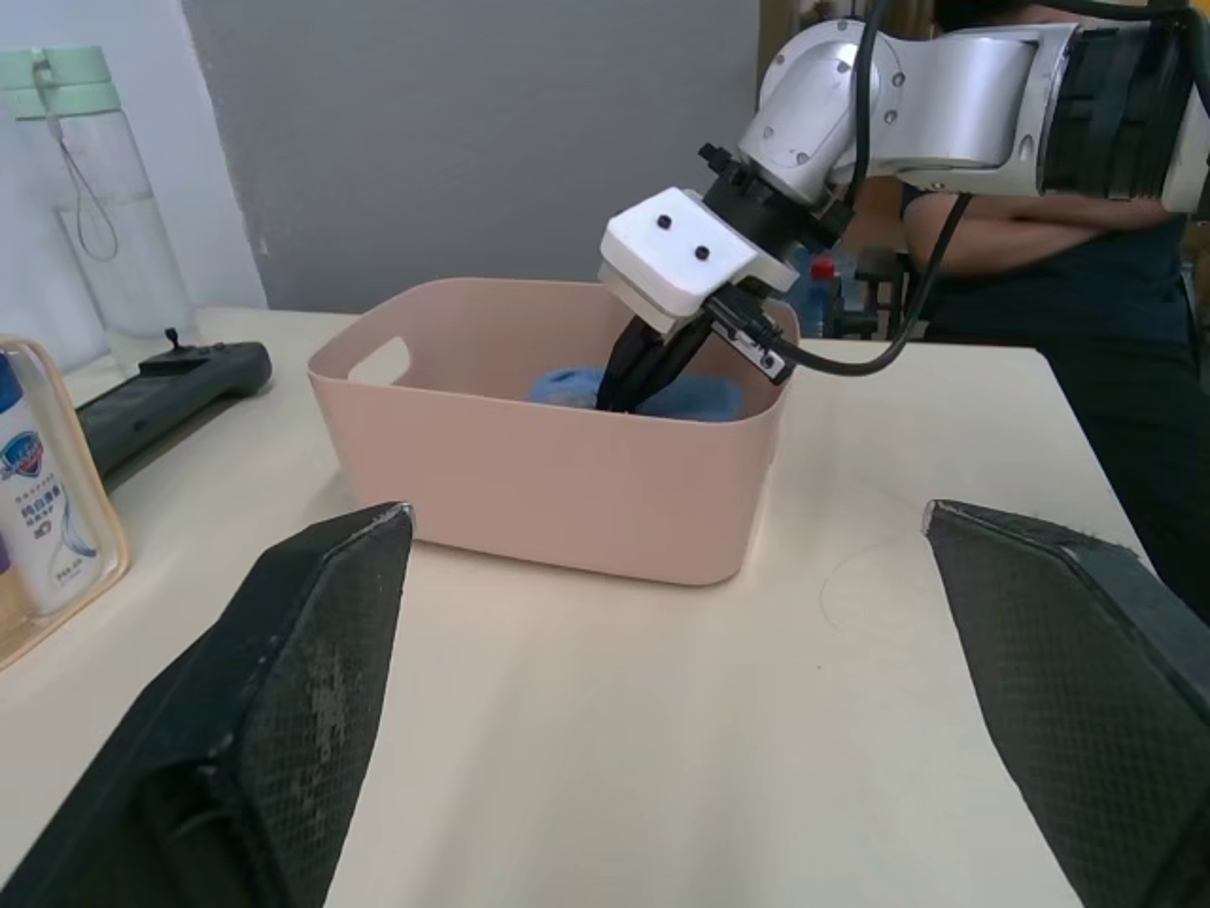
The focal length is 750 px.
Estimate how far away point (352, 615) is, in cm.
7.7
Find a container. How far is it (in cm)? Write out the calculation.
Position in the image: (61, 93)
Edges: (55, 215), (147, 178)
Span in pixels = sqrt((147 - 55)**2 + (215 - 178)**2) = 99 px
True span ~ 7.2 cm
Distance = focal length * true span / span in pixels = 750 * 7.2 / 99 = 54.5 cm
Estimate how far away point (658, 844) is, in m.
0.244
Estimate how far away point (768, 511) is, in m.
0.402
